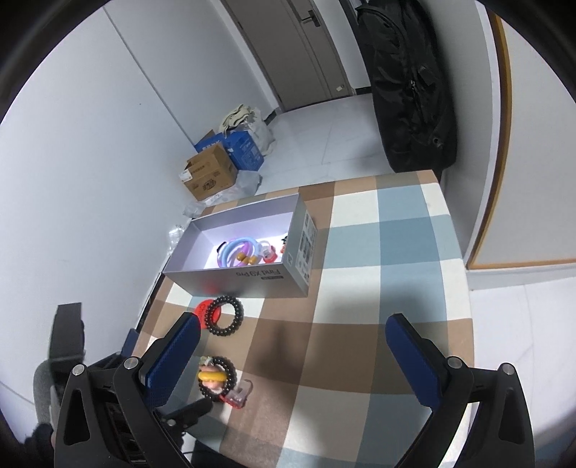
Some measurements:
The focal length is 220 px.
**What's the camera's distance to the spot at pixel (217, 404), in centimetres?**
18 cm

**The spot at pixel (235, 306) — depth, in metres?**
0.25 m

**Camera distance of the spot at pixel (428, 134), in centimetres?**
33 cm

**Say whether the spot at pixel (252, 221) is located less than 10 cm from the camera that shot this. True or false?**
False

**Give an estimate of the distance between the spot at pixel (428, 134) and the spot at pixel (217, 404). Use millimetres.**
535 mm

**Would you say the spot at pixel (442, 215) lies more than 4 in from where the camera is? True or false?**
True

